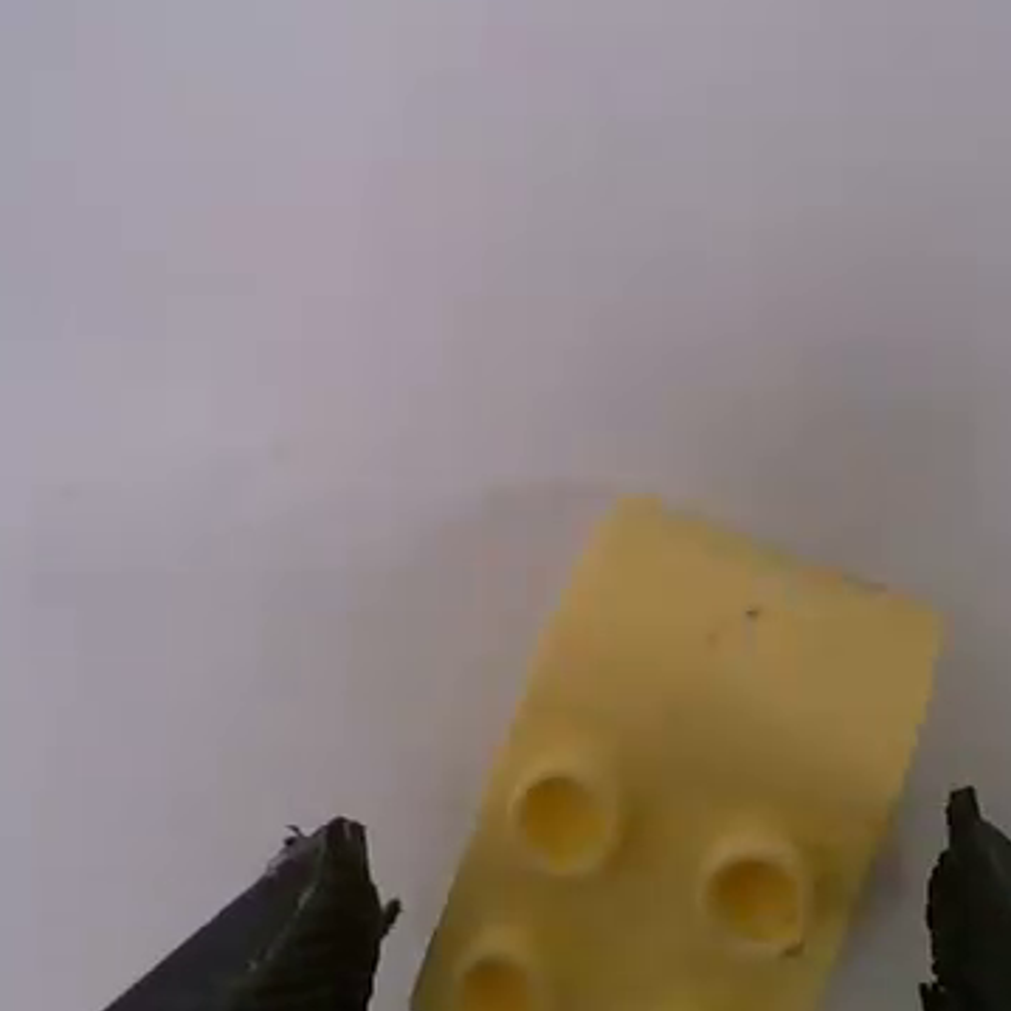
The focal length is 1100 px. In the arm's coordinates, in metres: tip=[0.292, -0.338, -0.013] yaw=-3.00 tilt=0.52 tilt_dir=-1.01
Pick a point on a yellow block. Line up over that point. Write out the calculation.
Yellow block: at (727, 680)
Going straight down, the gripper lands at: (646, 885)
Gap right in the image ≈ 0.009 m
Gap up in the image ≈ 0.019 m
Image right, in the arm's axes = (cos(yaw), sin(yaw)) = (cos(-3.00), sin(-3.00)) = (-0.990, -0.141)
Image up, in the arm's axes = (-sin(yaw), cos(yaw)) = (0.141, -0.990)
Move = gap right × image right + gap up × image up = 0.009 × (-0.990, -0.141) + 0.019 × (0.141, -0.990) = (-0.006, -0.020) m
Target = tip + move = (0.292, -0.338) + (-0.006, -0.020) = (0.286, -0.358) m
Length of the move = √((-0.006)² + (-0.020)²) = 0.021 m
Lined up already (within 0.02 m)? 0.021 ≥ 0.02, so no
